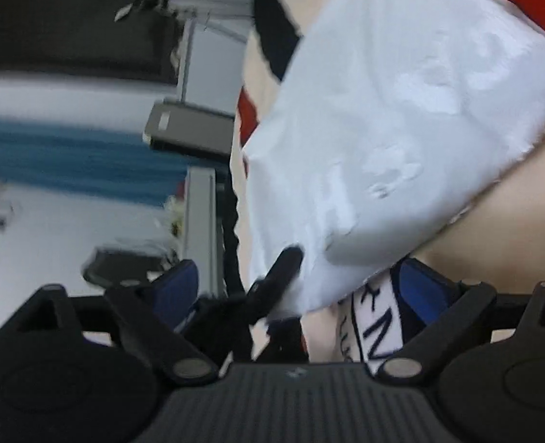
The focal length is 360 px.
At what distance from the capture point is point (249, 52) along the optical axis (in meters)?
0.604

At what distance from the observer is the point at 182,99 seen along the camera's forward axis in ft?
6.043

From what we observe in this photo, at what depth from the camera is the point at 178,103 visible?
1412 millimetres

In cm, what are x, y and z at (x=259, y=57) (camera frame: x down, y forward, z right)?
(-26.4, 54.0, -2.5)

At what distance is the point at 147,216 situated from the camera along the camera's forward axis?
220.6cm

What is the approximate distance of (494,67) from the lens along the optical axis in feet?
0.369

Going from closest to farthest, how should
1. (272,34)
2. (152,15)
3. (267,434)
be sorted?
(267,434) < (272,34) < (152,15)

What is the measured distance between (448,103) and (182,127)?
1272 millimetres

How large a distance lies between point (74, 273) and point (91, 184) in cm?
57.8

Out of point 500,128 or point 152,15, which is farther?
point 152,15

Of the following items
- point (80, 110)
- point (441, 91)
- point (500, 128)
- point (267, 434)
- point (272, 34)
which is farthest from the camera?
point (80, 110)

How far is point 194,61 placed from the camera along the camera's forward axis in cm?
168.2

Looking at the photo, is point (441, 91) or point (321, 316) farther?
point (321, 316)

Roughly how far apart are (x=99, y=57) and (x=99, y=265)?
115.9cm

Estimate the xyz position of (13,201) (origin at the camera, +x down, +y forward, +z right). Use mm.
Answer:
(-75, 1964, -1753)

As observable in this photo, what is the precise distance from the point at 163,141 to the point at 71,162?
1.141 m

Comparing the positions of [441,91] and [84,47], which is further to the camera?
[84,47]

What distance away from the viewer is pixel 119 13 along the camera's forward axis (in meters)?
1.212

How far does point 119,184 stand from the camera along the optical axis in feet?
6.886

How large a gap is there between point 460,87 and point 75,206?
2.396 metres

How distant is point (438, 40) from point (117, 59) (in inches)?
79.52

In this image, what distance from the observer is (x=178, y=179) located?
2.127m

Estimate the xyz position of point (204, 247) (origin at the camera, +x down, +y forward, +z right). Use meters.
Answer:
(0.127, 1.688, -0.321)
